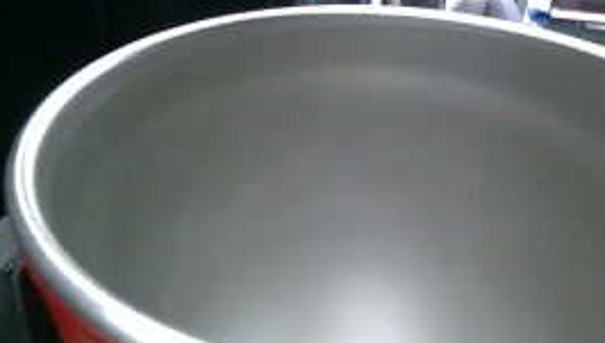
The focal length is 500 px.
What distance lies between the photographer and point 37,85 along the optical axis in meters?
1.249

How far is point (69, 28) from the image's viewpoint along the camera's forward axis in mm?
1280

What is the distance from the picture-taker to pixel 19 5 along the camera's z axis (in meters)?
1.157

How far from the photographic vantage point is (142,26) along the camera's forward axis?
57.51 inches

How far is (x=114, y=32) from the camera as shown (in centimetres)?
140.2
